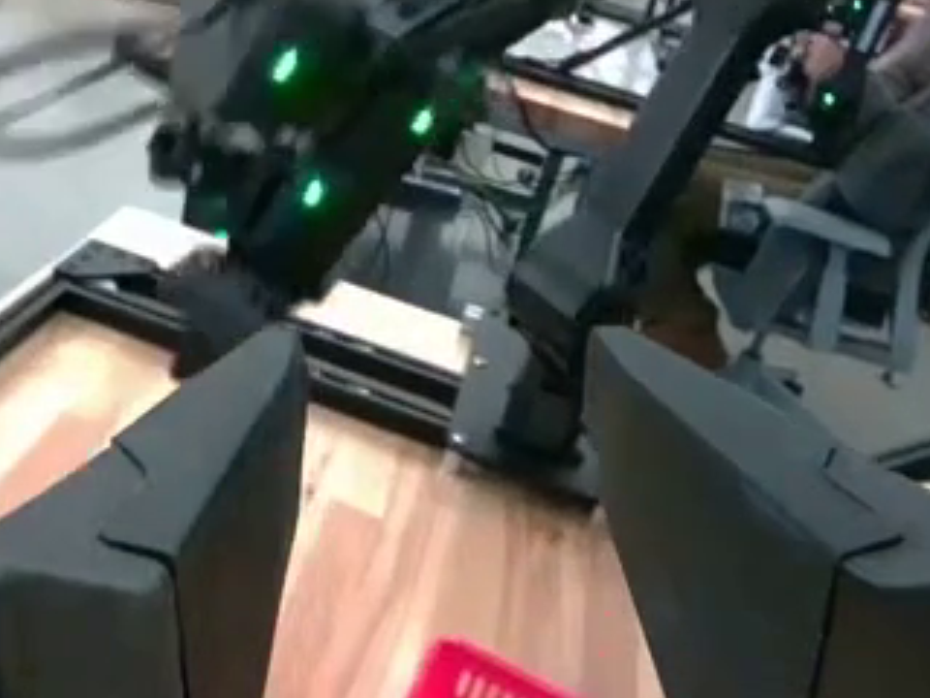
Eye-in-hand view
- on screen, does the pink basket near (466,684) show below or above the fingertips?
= below
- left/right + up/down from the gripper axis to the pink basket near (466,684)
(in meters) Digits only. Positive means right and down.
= [+0.034, +0.309]
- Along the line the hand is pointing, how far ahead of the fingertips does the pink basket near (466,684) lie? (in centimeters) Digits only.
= 24.6
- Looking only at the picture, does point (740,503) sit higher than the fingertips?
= no
